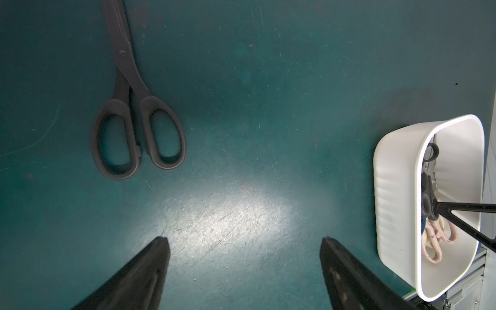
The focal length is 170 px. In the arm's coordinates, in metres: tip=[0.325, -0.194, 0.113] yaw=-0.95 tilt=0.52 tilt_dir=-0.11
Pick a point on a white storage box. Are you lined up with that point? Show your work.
White storage box: pixel (400, 150)
Spot straight below the gripper: (212, 190)
Offset right in the image ≈ 0.245 m
Offset up in the image ≈ 0.036 m
Image right, in the arm's axes = (cos(yaw), sin(yaw)) = (cos(-0.95), sin(-0.95)) = (0.582, -0.813)
Image up, in the arm's axes = (-sin(yaw), cos(yaw)) = (0.813, 0.582)
Move = offset right * image right + offset up * image up = 0.245 * (0.582, -0.813) + 0.036 * (0.813, 0.582) = (0.172, -0.178) m
Goal = tip + move = (0.325, -0.194) + (0.172, -0.178) = (0.497, -0.372) m
Distance to move = sqrt(0.172^2 + (-0.178)^2) = 0.248 m
Lined up (within 0.02 m)? 0.248 >= 0.02, so no
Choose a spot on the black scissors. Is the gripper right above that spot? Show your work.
Black scissors: pixel (116, 107)
Spot straight below the gripper: (212, 190)
Offset right in the image ≈ -0.080 m
Offset up in the image ≈ 0.079 m
Image right, in the arm's axes = (cos(yaw), sin(yaw)) = (cos(-0.95), sin(-0.95)) = (0.582, -0.813)
Image up, in the arm's axes = (-sin(yaw), cos(yaw)) = (0.813, 0.582)
Move = offset right * image right + offset up * image up = -0.080 * (0.582, -0.813) + 0.079 * (0.813, 0.582) = (0.018, 0.111) m
Goal = tip + move = (0.325, -0.194) + (0.018, 0.111) = (0.343, -0.083) m
Distance to move = sqrt(0.018^2 + 0.111^2) = 0.112 m
Lined up (within 0.02 m)? 0.112 >= 0.02, so no
